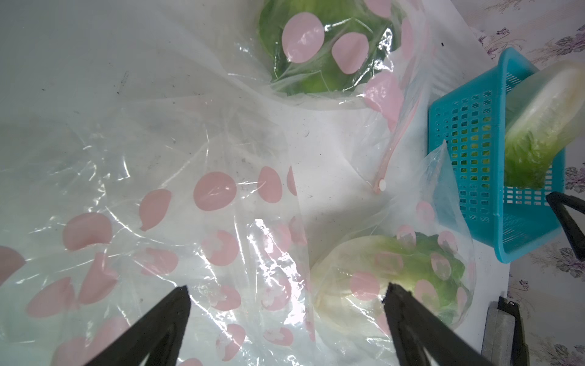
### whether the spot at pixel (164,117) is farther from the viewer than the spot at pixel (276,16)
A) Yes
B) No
A) Yes

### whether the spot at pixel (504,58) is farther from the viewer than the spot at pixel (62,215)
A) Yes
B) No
A) Yes

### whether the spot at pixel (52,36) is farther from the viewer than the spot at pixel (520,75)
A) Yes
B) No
B) No

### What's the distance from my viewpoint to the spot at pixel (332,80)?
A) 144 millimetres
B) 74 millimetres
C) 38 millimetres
A) 144 millimetres

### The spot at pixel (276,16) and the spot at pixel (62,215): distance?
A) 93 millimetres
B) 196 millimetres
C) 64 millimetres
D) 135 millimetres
B) 196 millimetres

